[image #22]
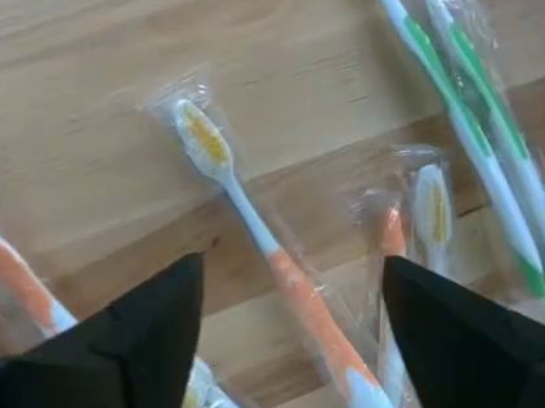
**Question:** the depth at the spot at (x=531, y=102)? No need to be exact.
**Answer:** 7 inches.

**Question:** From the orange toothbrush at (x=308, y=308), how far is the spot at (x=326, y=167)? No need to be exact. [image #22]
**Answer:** 2 inches.

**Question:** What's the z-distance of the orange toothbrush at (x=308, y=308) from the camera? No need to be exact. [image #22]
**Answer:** 7 inches.

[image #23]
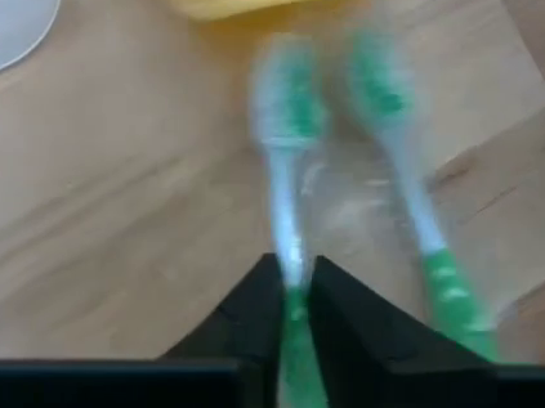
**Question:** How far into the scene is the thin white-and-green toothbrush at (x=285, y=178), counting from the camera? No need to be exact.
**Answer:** 5 inches.

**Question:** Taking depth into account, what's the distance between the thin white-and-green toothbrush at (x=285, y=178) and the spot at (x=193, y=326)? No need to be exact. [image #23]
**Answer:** 2 inches.

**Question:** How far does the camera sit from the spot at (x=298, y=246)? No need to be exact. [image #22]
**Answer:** 7 inches.

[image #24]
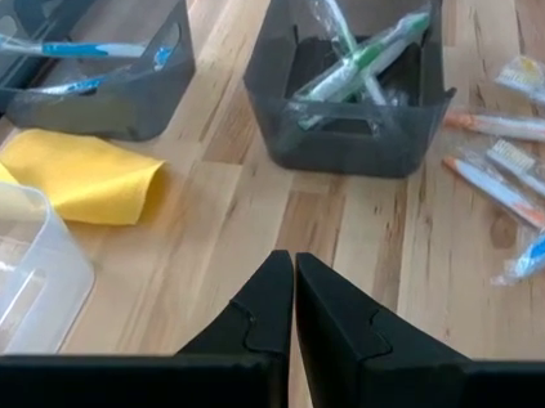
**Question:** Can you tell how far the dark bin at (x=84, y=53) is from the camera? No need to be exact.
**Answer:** 16 inches.

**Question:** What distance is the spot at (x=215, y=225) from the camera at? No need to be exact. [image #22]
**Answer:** 6 inches.

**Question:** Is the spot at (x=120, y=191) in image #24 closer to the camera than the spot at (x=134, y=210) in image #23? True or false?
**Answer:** False.

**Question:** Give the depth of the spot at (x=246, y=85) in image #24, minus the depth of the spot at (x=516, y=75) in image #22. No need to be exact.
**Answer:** 4 inches.

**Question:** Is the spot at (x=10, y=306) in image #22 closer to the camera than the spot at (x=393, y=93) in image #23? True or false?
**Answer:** False.

